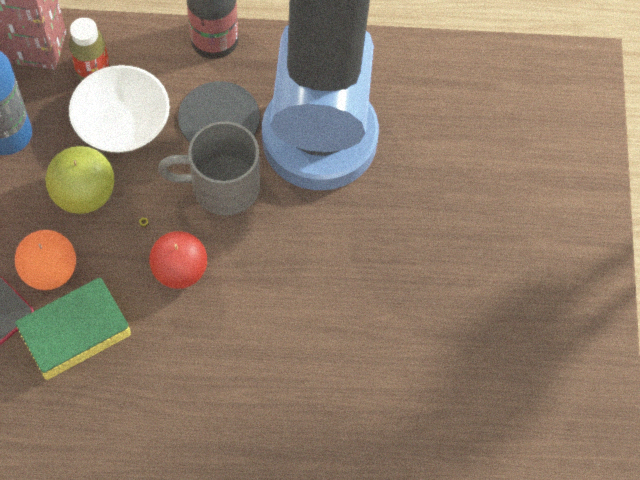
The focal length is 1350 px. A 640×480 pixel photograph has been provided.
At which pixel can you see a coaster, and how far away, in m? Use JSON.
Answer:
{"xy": [217, 108], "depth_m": 1.621}

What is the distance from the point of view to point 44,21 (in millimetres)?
1558

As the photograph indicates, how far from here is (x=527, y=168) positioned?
160.2 cm

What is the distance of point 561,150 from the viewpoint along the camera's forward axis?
63.53 inches

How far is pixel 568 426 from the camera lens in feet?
4.819

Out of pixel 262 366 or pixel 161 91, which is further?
pixel 161 91

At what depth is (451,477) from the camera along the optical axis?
1.441 metres

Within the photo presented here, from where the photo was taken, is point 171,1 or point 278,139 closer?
point 278,139

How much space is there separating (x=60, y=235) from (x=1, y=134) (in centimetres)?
14.8

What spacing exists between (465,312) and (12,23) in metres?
0.618

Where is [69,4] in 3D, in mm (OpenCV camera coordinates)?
(-513, -482, 2767)

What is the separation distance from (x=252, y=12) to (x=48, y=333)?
142.9 centimetres

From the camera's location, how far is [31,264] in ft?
4.829

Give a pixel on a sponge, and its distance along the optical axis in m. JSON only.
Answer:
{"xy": [73, 328], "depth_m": 1.471}

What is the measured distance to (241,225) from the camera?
156.1 cm

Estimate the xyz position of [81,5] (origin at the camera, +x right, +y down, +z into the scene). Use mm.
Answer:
(-488, -480, 2766)

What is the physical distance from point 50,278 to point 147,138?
21.6 cm

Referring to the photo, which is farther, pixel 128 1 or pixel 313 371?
pixel 128 1

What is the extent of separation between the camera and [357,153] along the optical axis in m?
1.565
